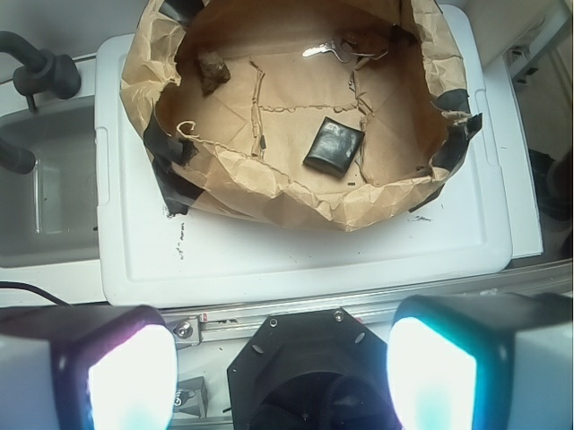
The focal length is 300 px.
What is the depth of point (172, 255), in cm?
29.3
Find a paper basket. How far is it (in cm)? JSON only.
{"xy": [269, 193], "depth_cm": 18.3}
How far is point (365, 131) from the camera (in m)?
0.29
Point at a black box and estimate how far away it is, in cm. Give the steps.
Location: (334, 145)
Edges: (322, 172), (345, 125)
Span in the image = √((345 - 322)² + (172 - 125)²) = 52 px
True span ≈ 4.8 cm
Depth = focal length × true span / span in the image = 300 × 4.8 / 52 = 27.7 cm
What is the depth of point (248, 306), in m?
0.28
